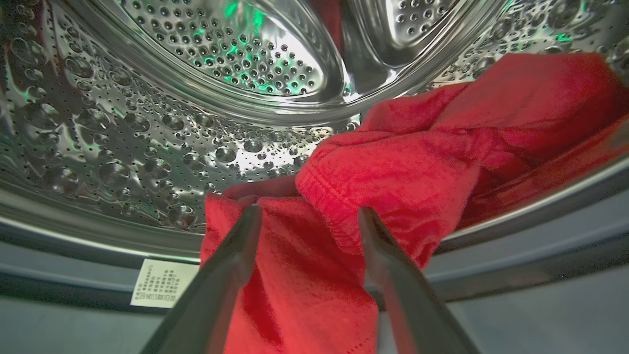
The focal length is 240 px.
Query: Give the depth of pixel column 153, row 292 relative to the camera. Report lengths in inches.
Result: 4.7 in
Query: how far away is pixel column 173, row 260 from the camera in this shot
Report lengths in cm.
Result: 13.1 cm
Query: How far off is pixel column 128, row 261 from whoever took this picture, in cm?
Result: 12.2 cm
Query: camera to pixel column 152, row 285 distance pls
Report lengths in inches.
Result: 4.7 in
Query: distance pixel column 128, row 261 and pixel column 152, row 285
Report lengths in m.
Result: 0.018 m
